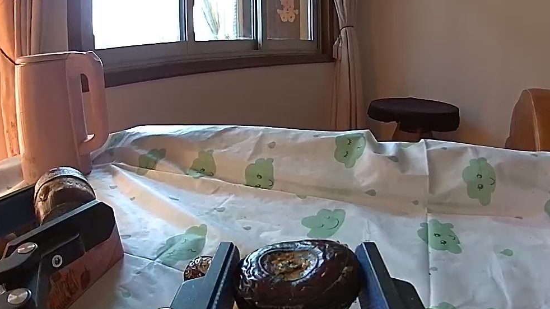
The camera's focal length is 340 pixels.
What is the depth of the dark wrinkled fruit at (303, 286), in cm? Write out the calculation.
Real span ≈ 3.8 cm
Opposite edges: (234, 286), (360, 286)
Apparent span = 360 - 234 = 126 px
Distance = focal length · real span / apparent span = 340 · 3.8 / 126 = 10.3 cm
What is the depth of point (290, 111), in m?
2.114
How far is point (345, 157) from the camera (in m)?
0.444
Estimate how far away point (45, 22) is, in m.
0.855
